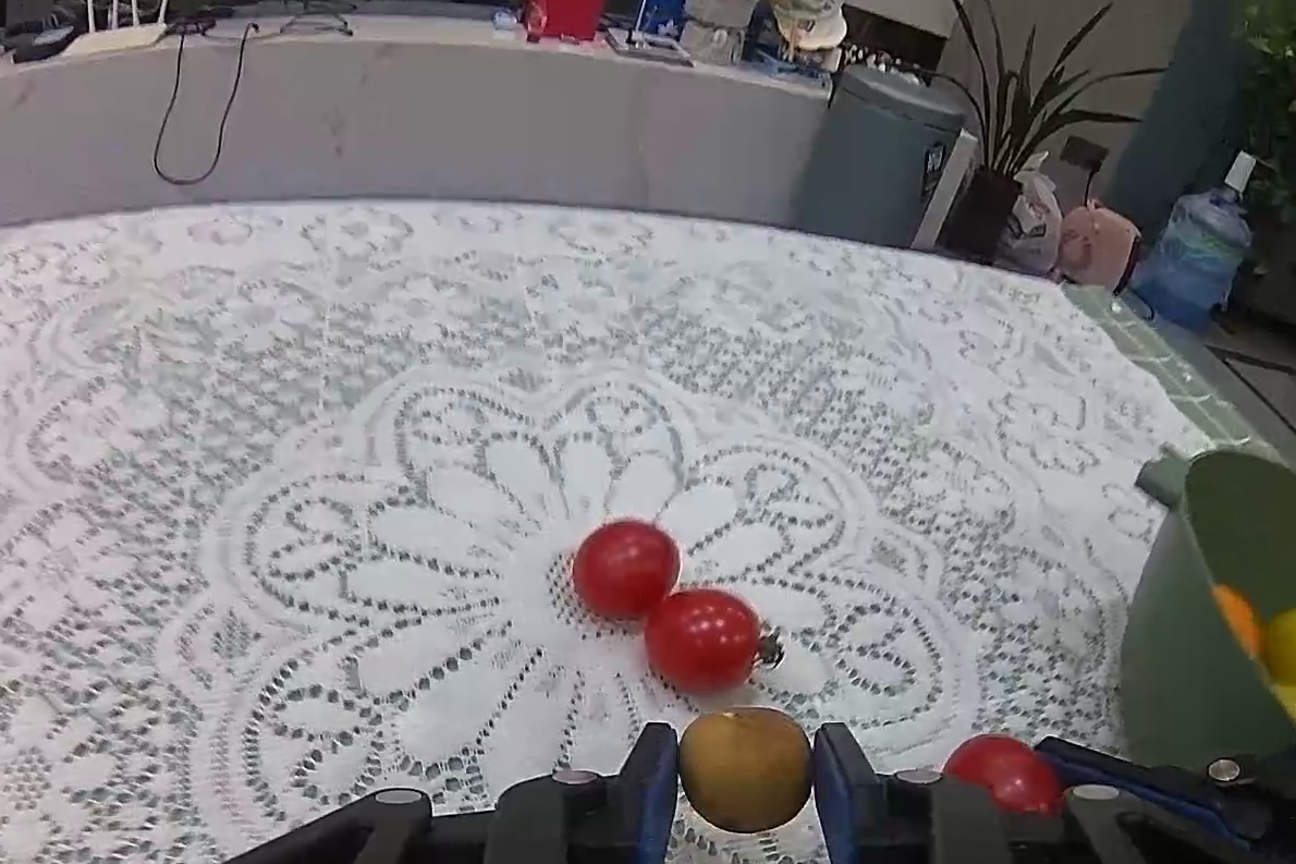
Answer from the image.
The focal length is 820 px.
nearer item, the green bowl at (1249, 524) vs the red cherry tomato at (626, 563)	the red cherry tomato
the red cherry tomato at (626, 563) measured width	3.1 centimetres
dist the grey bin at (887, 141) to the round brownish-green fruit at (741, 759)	144.4 centimetres
